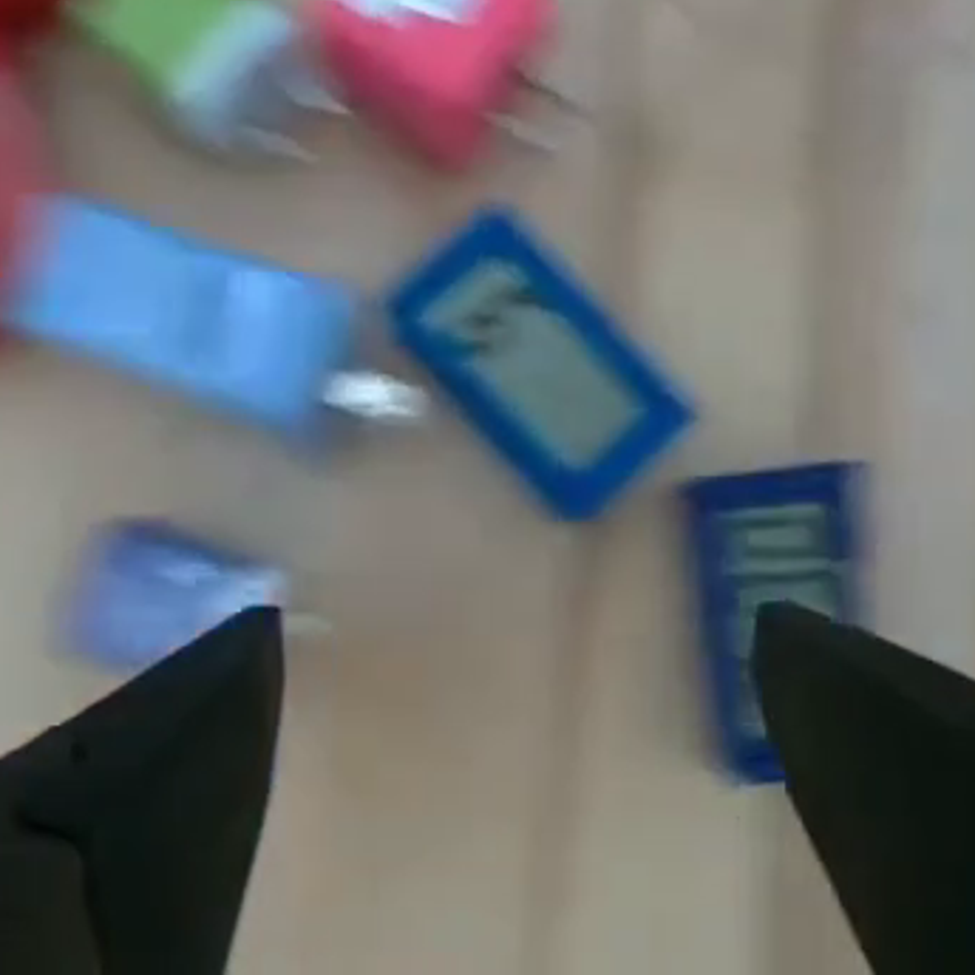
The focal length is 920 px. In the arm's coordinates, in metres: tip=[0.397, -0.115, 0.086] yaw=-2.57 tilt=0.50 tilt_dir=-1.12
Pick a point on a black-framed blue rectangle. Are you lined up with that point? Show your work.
Black-framed blue rectangle: at (576, 488)
Where the gripper would land: (449, 625)
Offset right in the picture ≈ 0.026 m
Offset up in the picture ≈ 0.029 m
Picture right, in the arm's axes = (cos(yaw), sin(yaw)) = (cos(-2.57), sin(-2.57)) = (-0.841, -0.541)
Picture up, in the arm's axes = (-sin(yaw), cos(yaw)) = (0.541, -0.841)
Move = offset right * picture right + offset up * picture up = 0.026 * (-0.841, -0.541) + 0.029 * (0.541, -0.841) = (-0.006, -0.038) m
New position = tip + move = (0.397, -0.115) + (-0.006, -0.038) = (0.391, -0.153) m
Length of the move = sqrt((-0.006)^2 + (-0.038)^2) = 0.038 m
Lined up (within 0.02 m)? 0.038 >= 0.02, so no
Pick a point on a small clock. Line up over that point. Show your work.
Small clock: at (539, 367)
Where the gripper would land: (449, 625)
Offset right in the picture ≈ 0.018 m
Offset up in the picture ≈ 0.054 m
Picture right, in the arm's axes = (cos(yaw), sin(yaw)) = (cos(-2.57), sin(-2.57)) = (-0.841, -0.541)
Picture up, in the arm's axes = (-sin(yaw), cos(yaw)) = (0.541, -0.841)
Move = offset right * picture right + offset up * picture up = 0.018 * (-0.841, -0.541) + 0.054 * (0.541, -0.841) = (0.014, -0.055) m
New position = tip + move = (0.397, -0.115) + (0.014, -0.055) = (0.411, -0.170) m
Length of the move = sqrt(0.014^2 + (-0.055)^2) = 0.057 m
Lined up to begin with (within 0.02 m)? 0.057 >= 0.02, so no
